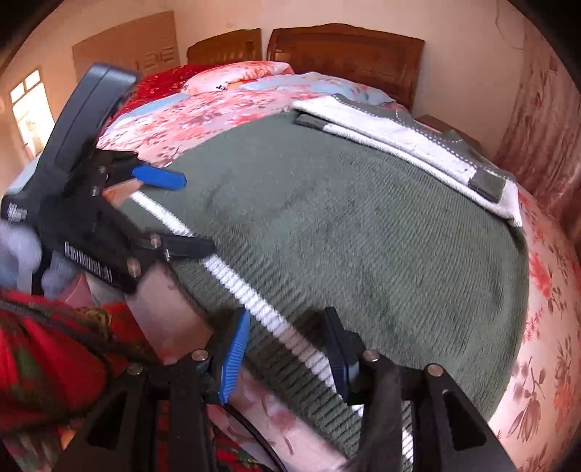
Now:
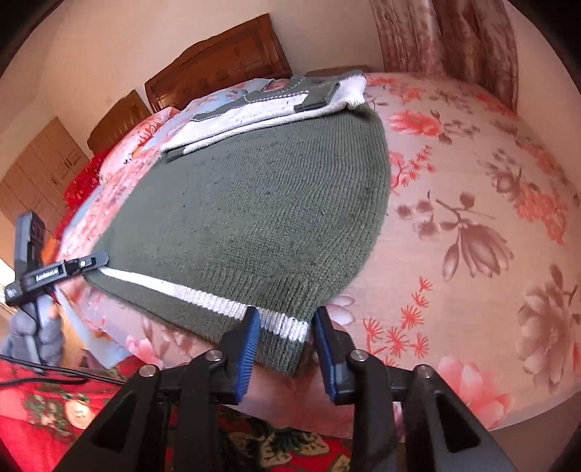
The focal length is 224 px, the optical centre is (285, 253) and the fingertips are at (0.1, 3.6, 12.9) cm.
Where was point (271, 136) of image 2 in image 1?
[440, 194]
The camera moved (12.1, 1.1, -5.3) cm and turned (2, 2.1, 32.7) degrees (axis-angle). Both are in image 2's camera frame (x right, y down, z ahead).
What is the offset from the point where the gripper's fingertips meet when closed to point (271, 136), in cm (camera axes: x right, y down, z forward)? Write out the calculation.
Same point in image 1: (440, 194)
Lens distortion: too large to triangulate
Estimated depth ~ 25.3 cm
Right of the camera ~ -1.8 cm
Down from the camera ~ -14.7 cm
From the fingertips = (right, down, depth) - fingertips = (-1.8, -14.7, 25.3) - (0.1, 3.6, 12.9) = (-1.9, -18.3, 12.4) cm
Would closing now pinch that exact spot? no
